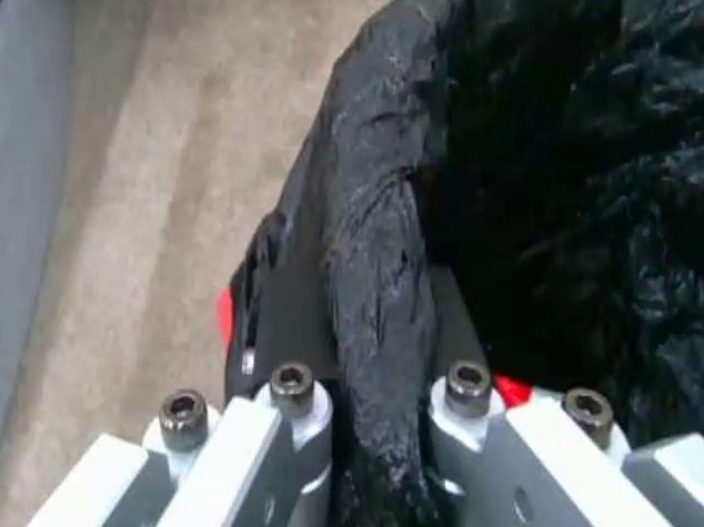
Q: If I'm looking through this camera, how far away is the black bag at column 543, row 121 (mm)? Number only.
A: 181
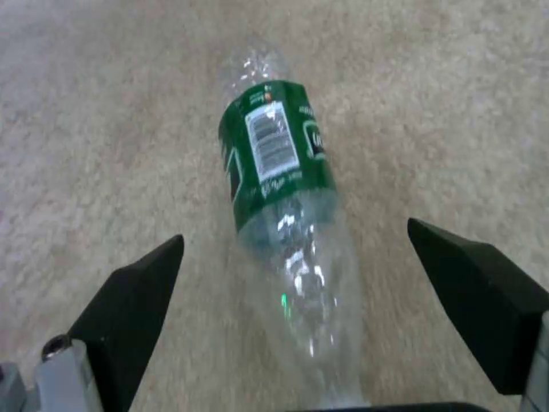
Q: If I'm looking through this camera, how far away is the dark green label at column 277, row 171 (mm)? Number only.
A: 135
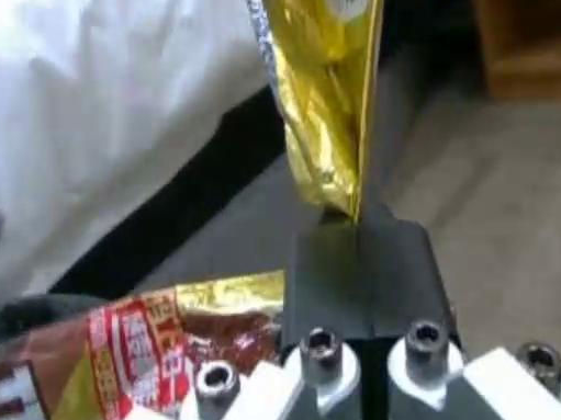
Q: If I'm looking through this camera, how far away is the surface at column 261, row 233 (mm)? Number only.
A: 891
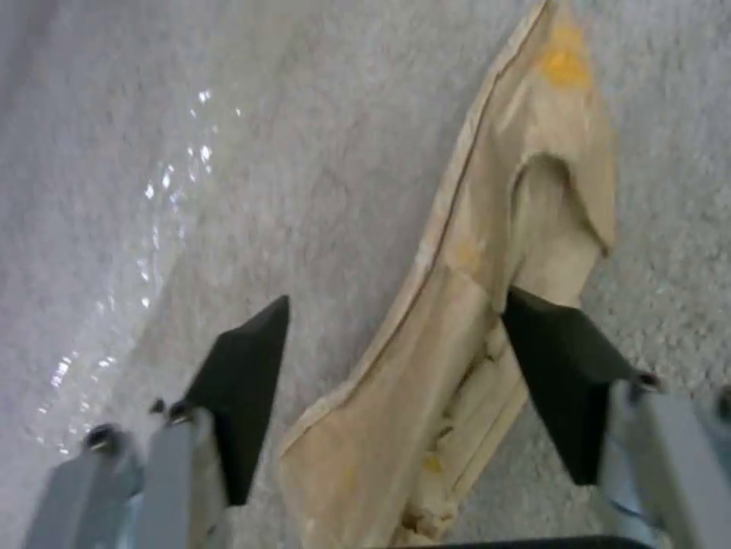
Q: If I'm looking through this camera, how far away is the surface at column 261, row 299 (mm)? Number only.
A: 182
